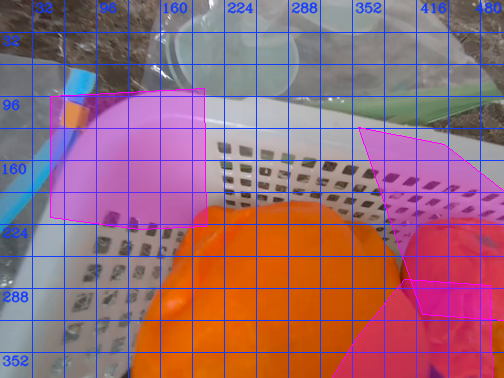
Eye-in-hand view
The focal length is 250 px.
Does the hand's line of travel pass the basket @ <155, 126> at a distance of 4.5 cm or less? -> no
